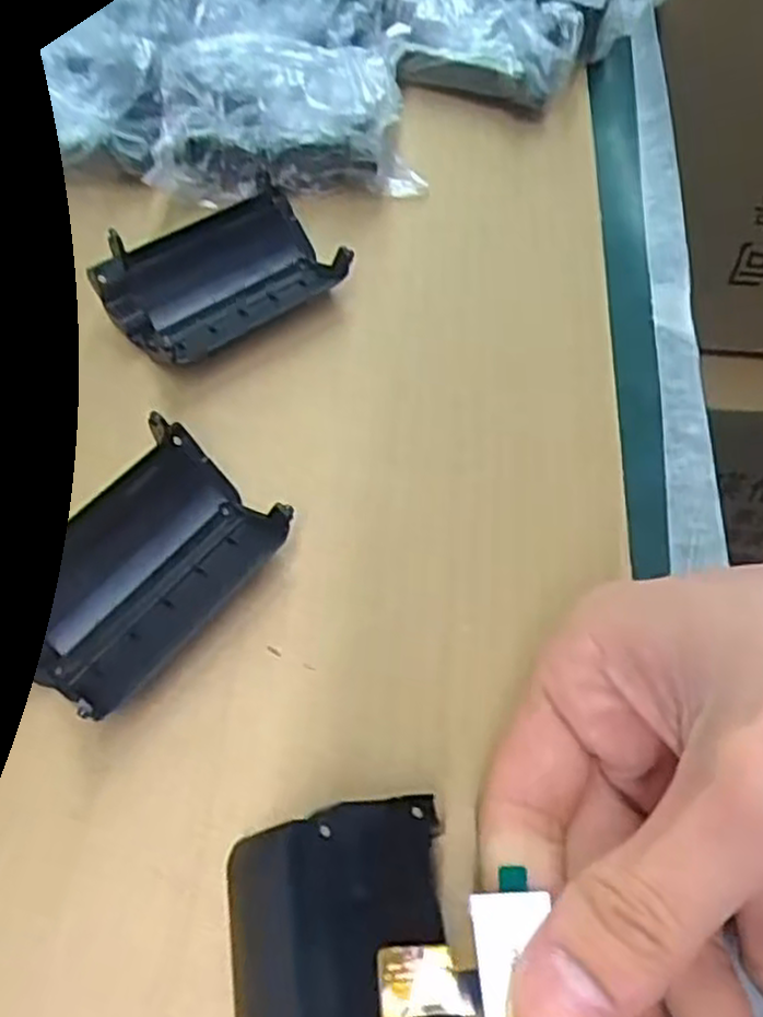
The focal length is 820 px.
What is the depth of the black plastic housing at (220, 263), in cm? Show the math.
Edge pixels: (110, 321), (300, 221)
True size ≈ 7.0 cm
Size in pixels = √((300 − 110)² + (321 − 221)²) = 215 px
Depth = focal length × true size ÷ size in pixels = 820 × 7.0 ÷ 215 = 26.7 cm
